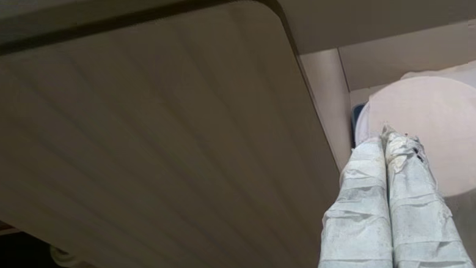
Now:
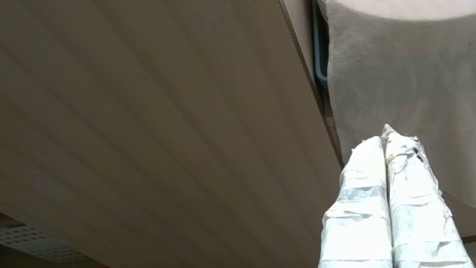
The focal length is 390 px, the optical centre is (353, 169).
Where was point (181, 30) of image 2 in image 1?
[300, 221]
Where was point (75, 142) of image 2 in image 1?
[216, 261]
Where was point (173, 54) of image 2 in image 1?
[292, 228]
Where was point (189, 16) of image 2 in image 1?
[306, 216]
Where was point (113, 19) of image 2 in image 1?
[265, 217]
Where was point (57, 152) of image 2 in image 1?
[203, 265]
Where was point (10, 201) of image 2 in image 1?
out of view
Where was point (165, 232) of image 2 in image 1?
out of view
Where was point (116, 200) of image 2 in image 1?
out of view
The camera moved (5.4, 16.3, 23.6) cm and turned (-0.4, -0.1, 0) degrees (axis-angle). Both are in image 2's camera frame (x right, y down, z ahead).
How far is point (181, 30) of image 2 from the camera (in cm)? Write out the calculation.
In image 1: (300, 221)
Lens distortion: small
With the camera's turn undone = (300, 221) rotated by (0.4, 0.1, 0) degrees = (301, 218)
Shift in y = 218 - 30 = 188 px
Pixels from centre = 218 - 169 = 49 px
Depth = (focal length * move down - pixels from centre * move ahead) / shift = (390 * 16.3 - 49 * 23.6) / 188 = (6357 - 1156.4) / 188 = 5200.6 / 188 = 27.7 cm
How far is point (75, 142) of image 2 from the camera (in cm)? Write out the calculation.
In image 1: (216, 261)
Lens distortion: too large to triangulate
Depth by eye ~ 36.5 cm
